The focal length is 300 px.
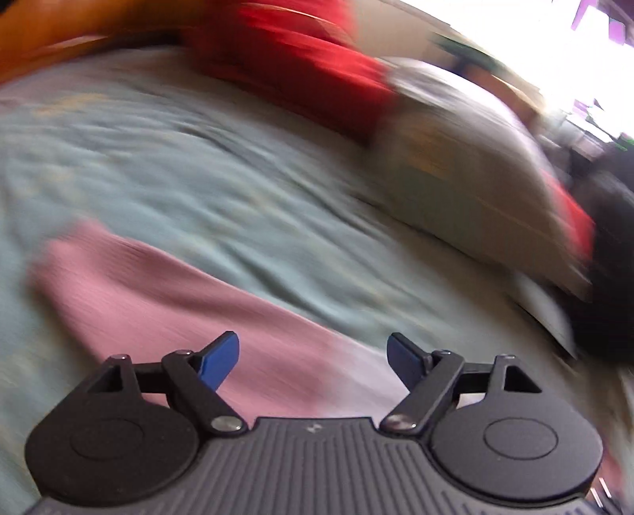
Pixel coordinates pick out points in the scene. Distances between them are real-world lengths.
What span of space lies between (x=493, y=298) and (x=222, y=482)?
1.392 ft

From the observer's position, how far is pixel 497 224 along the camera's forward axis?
1.238ft

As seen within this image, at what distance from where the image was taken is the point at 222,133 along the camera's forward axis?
358 millimetres

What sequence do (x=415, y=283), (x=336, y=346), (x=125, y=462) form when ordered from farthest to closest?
(x=415, y=283) → (x=336, y=346) → (x=125, y=462)

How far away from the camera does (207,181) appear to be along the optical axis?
0.930ft

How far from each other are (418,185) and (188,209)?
29.8cm

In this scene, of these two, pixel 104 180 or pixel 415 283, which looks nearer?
pixel 104 180

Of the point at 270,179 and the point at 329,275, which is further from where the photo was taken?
the point at 270,179

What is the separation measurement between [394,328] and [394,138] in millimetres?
301

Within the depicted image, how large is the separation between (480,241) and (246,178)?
1.099 feet

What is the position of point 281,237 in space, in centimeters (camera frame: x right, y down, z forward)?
(-3.0, -2.8, 27.5)

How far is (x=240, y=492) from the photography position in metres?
0.040

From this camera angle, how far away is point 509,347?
1.024 feet

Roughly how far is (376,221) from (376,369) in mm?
205

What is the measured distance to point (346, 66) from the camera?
51.8cm

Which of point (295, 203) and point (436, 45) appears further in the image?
point (436, 45)

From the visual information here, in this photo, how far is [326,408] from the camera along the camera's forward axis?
0.582 feet

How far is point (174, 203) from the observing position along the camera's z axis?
0.247m

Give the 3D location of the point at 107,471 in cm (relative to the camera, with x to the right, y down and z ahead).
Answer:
(-4.1, 4.1, 3.7)

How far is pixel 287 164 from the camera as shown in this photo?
36.7 cm

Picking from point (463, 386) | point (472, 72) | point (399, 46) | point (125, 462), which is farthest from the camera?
point (399, 46)

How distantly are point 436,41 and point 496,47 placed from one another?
26.49 inches

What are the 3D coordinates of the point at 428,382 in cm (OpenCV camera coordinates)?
(3.3, 3.3, 7.6)
